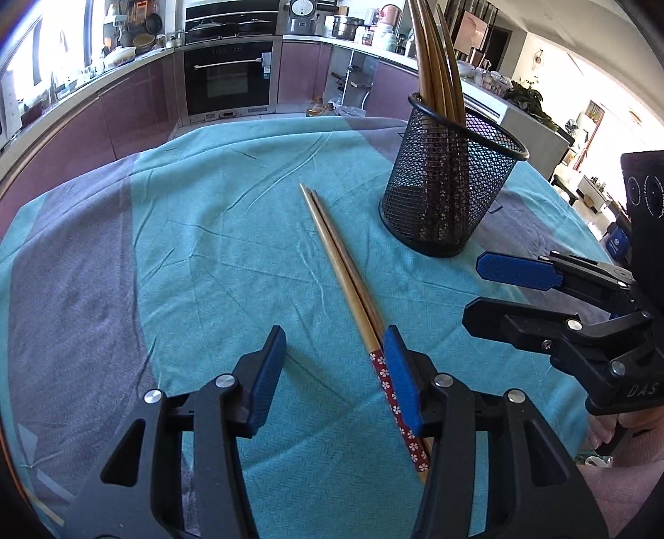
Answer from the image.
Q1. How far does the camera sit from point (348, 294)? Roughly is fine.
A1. The camera is 14 centimeters from point (348, 294).

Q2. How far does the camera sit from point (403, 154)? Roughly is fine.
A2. The camera is 16 centimeters from point (403, 154).

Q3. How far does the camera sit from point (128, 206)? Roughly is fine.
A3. The camera is 15 centimeters from point (128, 206).

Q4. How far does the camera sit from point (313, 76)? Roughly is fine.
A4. The camera is 187 centimeters from point (313, 76).

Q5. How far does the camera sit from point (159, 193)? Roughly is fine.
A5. The camera is 17 centimeters from point (159, 193).

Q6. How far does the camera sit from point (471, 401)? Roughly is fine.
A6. The camera is 6 centimeters from point (471, 401).

